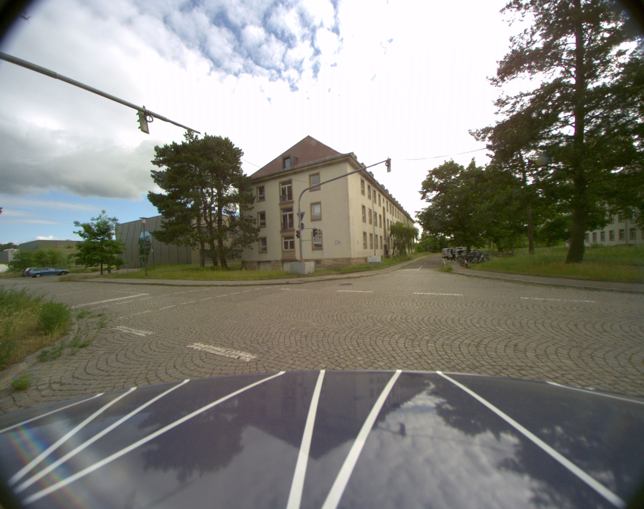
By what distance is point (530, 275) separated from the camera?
11.7m

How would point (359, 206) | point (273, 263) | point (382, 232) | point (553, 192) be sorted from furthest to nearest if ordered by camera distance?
point (382, 232)
point (273, 263)
point (359, 206)
point (553, 192)

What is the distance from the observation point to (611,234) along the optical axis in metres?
47.4

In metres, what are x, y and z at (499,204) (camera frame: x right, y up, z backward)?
(9.71, 2.86, -12.45)

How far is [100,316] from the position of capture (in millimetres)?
7404

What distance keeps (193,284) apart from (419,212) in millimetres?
26514

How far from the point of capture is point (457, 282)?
11484 mm

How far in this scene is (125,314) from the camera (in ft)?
24.3

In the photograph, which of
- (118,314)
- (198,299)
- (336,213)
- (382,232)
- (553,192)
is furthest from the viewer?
(382,232)

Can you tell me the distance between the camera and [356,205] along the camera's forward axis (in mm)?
26704

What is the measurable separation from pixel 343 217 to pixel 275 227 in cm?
970

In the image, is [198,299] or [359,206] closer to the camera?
[198,299]

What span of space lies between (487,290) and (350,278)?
809cm

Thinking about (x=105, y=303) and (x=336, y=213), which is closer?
(x=105, y=303)

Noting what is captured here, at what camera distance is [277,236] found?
96.9 ft

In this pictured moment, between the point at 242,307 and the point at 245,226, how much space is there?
1992cm

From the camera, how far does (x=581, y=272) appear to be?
35.4 feet

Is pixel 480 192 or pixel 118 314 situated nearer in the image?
pixel 118 314

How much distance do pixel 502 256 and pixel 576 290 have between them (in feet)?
92.6

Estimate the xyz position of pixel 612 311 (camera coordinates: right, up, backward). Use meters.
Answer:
(7.05, -1.33, -5.51)

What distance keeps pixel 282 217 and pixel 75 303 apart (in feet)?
69.6

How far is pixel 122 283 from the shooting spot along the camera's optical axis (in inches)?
717

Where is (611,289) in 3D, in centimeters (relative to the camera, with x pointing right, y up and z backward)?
(1052, -116, -824)
